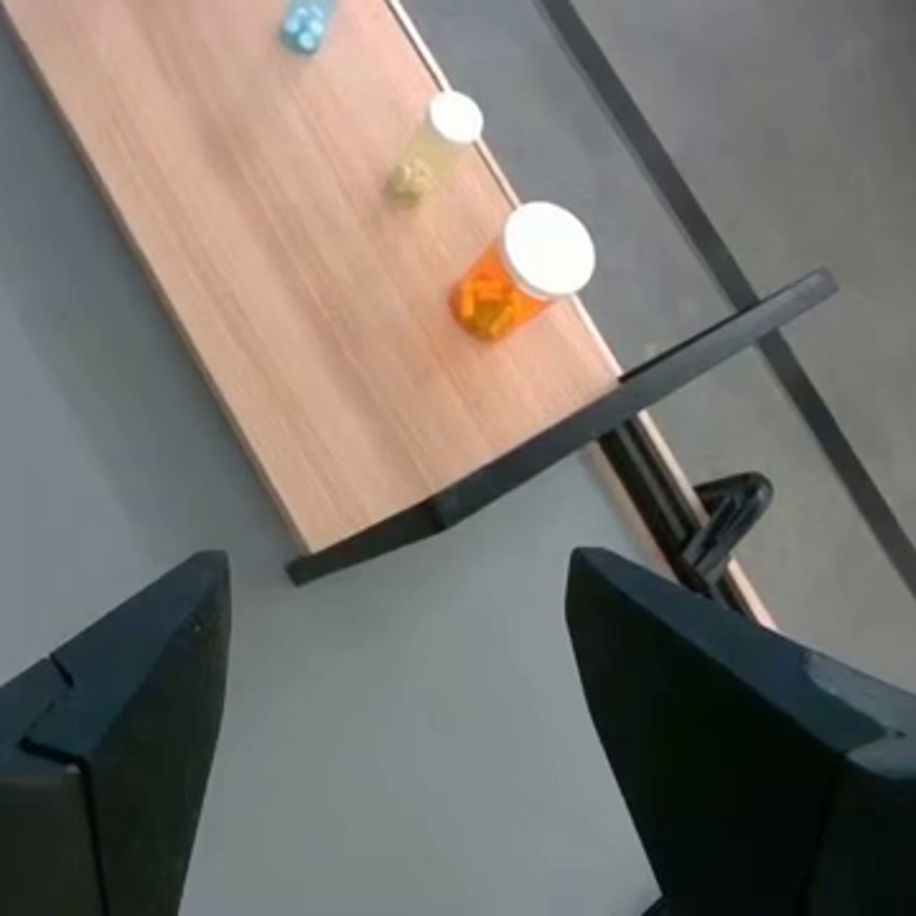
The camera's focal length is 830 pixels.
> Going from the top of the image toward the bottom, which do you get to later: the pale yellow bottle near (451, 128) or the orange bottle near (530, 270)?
the orange bottle
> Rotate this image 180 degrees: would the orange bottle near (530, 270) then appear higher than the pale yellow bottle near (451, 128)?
yes
